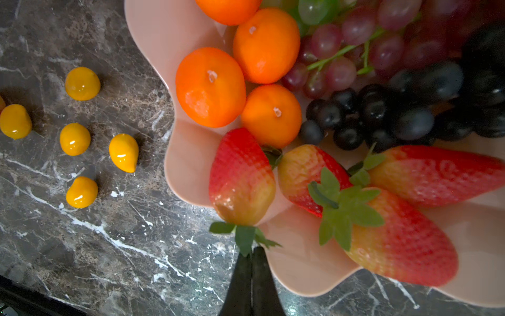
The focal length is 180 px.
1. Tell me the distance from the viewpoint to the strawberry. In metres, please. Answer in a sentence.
From where the picture was taken, the strawberry is about 0.090 m away.
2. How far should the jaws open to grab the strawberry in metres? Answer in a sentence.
Width-wise, the strawberry comes in at 0.036 m.
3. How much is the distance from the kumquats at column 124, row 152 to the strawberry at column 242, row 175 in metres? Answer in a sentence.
The direct distance between the kumquats and the strawberry works out to 0.153 m.
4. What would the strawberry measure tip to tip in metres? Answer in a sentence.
Lengthwise, the strawberry comes in at around 0.052 m.
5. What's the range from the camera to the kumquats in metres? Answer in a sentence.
The z-distance from the camera to the kumquats is 0.178 m.
